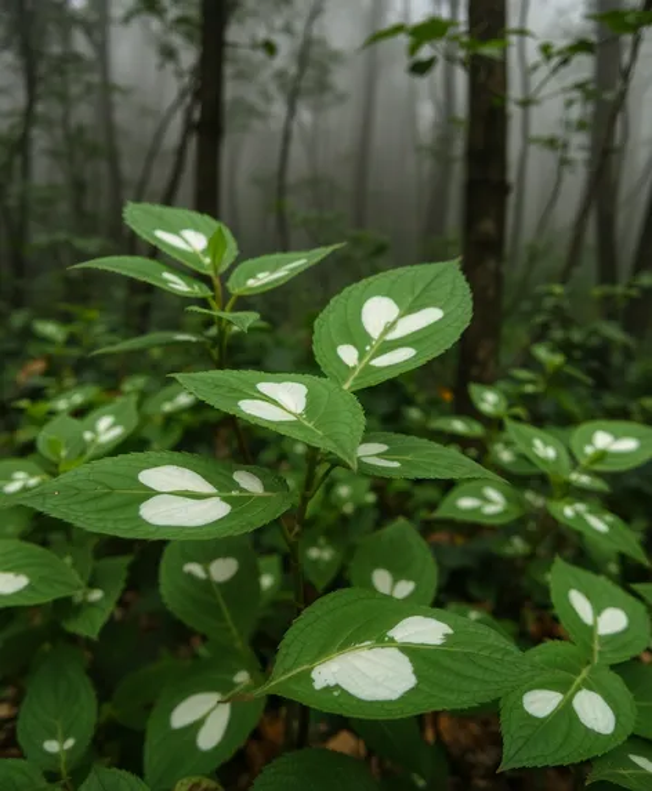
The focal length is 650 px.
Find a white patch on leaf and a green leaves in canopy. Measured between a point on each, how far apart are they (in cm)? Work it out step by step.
White patch on leaf: at (368, 674), depth ≈ 25.0 cm
Green leaves in canopy: at (163, 496), depth ≈ 26.5 cm
Difference across the image ≈ 10.6 cm
Depth difference = 26.5 − 25.0 = 1.5 cm
Total distance = √(difference across the image² + depth difference²) = √(10.6² + 1.5²) = 10.7 cm
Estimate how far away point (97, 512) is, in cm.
25.0
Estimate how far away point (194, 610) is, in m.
0.393
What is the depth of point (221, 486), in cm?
27.7
